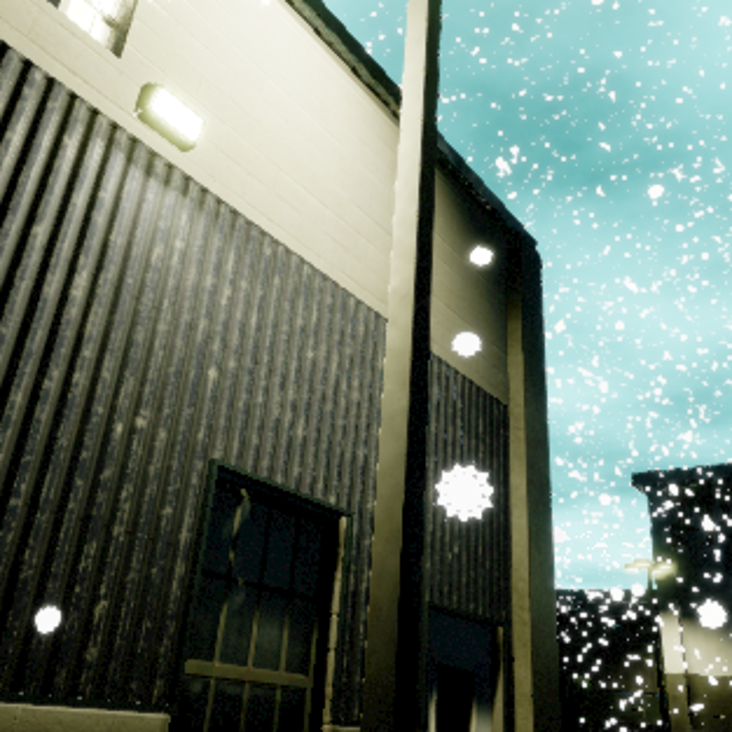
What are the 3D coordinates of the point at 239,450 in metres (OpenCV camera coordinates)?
(-0.91, 0.58, 5.35)

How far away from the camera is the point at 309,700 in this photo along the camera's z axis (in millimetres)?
5716

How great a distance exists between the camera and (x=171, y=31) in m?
5.52

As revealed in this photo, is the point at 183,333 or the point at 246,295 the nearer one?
the point at 183,333

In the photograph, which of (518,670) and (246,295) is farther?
(518,670)

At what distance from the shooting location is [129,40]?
5.15 metres

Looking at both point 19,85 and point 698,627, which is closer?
point 19,85

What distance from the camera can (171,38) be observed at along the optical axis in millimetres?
5504

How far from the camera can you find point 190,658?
489 centimetres

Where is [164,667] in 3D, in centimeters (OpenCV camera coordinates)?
(-121, 177, 454)

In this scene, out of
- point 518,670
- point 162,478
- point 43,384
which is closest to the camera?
point 43,384

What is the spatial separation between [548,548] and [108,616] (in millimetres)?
5814

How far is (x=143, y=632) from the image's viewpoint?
4457 mm

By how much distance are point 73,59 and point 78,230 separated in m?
1.19

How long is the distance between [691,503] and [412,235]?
4460 cm

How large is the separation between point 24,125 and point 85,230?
0.71 m

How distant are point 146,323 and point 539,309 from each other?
6.47 m

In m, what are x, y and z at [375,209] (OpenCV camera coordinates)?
(0.08, -1.62, 7.49)

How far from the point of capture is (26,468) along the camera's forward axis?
4.02 metres

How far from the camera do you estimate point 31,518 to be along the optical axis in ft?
13.1

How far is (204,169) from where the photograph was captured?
219 inches

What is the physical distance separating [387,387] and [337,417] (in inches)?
95.2

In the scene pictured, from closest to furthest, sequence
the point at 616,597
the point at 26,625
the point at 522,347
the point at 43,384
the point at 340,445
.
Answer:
the point at 26,625
the point at 43,384
the point at 340,445
the point at 616,597
the point at 522,347
